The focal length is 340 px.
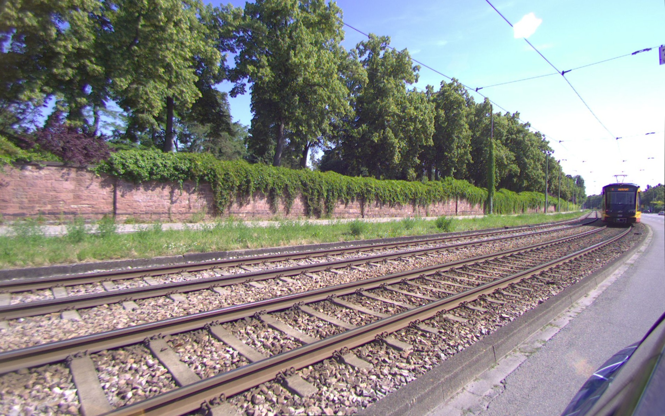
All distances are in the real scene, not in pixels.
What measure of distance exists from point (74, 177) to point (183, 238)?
22.6 ft

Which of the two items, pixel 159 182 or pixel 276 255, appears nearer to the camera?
pixel 276 255

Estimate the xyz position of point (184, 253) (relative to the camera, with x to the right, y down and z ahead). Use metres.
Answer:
(-3.17, 1.05, 7.58)

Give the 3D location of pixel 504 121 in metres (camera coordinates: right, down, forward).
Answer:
(23.30, -10.52, 45.52)

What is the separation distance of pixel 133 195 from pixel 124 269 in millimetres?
8162

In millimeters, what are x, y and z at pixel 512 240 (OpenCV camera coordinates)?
(7771, 1451, 14468)

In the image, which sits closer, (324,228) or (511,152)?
(324,228)

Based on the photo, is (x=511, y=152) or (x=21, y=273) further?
(x=511, y=152)

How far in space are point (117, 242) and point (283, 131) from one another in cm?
1422

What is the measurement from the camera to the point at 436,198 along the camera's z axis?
31338 millimetres

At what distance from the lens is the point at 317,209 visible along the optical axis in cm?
2091

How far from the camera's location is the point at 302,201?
65.1 ft

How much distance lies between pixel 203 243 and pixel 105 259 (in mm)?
2237

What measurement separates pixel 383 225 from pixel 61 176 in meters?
12.7

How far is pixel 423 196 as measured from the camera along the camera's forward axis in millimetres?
29388

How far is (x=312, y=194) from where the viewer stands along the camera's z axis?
20319 mm

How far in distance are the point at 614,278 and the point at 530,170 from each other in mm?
51673

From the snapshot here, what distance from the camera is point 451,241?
13.7 metres

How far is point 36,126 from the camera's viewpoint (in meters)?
11.6

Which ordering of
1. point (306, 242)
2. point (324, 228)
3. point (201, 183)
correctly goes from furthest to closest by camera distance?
point (201, 183) > point (324, 228) > point (306, 242)

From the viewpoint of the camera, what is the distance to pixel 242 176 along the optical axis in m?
17.0

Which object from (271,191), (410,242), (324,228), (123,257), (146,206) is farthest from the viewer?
(271,191)

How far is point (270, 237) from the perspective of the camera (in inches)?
387
